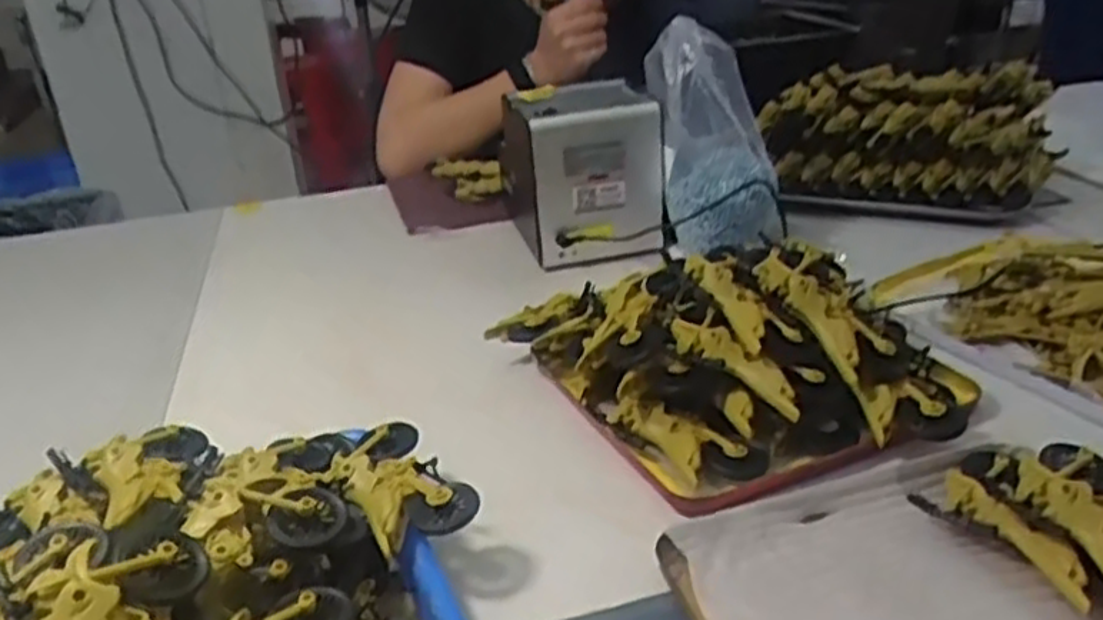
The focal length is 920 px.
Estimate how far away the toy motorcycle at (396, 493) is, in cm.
52.2
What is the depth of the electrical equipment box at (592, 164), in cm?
88.8
